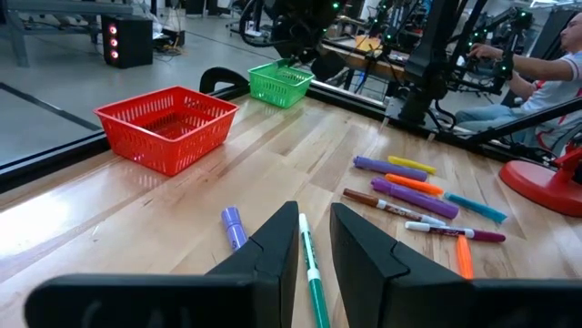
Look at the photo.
I need the actual distance from the spot at pixel (x=251, y=151) to the spot at pixel (x=260, y=167), not the on-screen one. Answer in centimetres.

4.5

Is the spot at pixel (x=260, y=167) at less than 20 cm from the camera? (Y/N)

N

The spot at pixel (x=283, y=143) is how far from the camera? Answer in centimetres.

50.2

Need depth of the spot at pixel (x=264, y=261) from the camera. Answer in centimetres.

6.3

For the spot at pixel (x=51, y=251) and the spot at pixel (x=182, y=45), which is farther from the camera?

spot at pixel (x=182, y=45)

From where the camera sits, does the spot at pixel (x=251, y=151) lie nearer than the spot at pixel (x=63, y=46)? (Y/N)

Y

